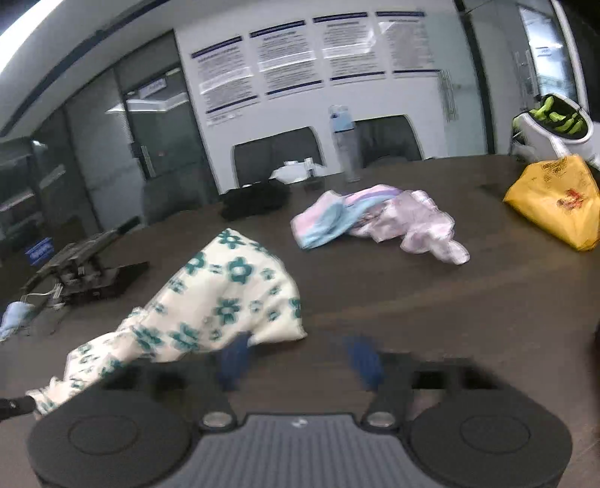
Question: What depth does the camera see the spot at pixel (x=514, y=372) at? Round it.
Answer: 7 in.

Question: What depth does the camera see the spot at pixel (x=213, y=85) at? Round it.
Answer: 94 in.

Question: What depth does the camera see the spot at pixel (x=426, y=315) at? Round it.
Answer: 11 in.

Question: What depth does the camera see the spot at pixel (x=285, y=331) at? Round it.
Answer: 11 in.

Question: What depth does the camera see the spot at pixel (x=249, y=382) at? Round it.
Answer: 10 in.

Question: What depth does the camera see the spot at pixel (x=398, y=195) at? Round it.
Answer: 17 in.

